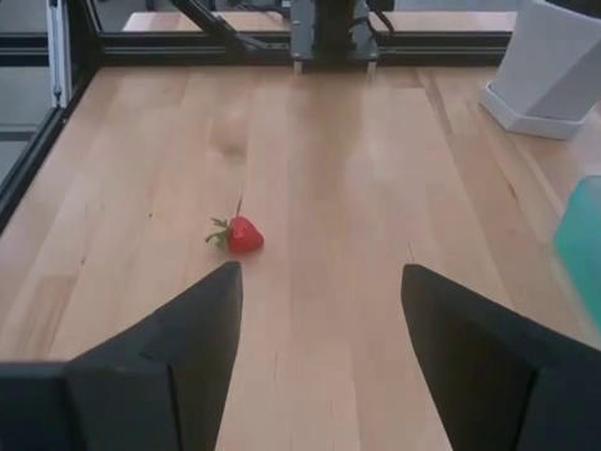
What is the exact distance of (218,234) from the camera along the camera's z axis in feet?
1.21

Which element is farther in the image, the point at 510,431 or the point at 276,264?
the point at 276,264

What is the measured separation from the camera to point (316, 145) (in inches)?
18.94

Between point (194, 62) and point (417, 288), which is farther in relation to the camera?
point (194, 62)

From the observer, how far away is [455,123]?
1.700ft

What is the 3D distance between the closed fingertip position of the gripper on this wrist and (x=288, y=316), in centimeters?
23.2

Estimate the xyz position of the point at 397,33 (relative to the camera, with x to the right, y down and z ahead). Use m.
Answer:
(0.150, -0.299, 0.636)

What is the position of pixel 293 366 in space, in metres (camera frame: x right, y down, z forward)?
(-0.006, 0.106, 0.306)

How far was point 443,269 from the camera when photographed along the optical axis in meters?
0.37

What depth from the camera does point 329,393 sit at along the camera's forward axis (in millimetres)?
294

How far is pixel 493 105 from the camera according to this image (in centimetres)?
52.0

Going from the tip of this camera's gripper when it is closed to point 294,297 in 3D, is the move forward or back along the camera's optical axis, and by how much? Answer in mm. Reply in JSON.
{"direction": "forward", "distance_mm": 236}

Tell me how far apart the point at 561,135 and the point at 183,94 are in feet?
1.58

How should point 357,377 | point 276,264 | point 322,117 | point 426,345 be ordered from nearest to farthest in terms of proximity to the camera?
1. point 426,345
2. point 357,377
3. point 276,264
4. point 322,117

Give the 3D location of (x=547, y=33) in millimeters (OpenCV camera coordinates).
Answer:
(256, -199, 427)

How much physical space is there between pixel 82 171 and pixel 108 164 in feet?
0.09

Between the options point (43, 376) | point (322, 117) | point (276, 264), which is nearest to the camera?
point (43, 376)

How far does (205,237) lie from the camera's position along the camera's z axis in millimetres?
385

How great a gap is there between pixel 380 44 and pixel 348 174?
27.7 centimetres

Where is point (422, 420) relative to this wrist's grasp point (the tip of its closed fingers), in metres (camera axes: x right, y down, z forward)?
(0.078, 0.117, 0.175)

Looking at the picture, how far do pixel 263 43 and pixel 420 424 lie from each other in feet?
1.75

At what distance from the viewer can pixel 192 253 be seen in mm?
372

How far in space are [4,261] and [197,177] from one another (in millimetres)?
198

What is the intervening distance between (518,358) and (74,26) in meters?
0.66

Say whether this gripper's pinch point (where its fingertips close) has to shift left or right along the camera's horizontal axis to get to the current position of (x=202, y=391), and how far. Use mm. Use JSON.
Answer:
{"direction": "left", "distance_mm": 26}

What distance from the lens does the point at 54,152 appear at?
1.522 ft

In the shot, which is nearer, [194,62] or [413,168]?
[413,168]
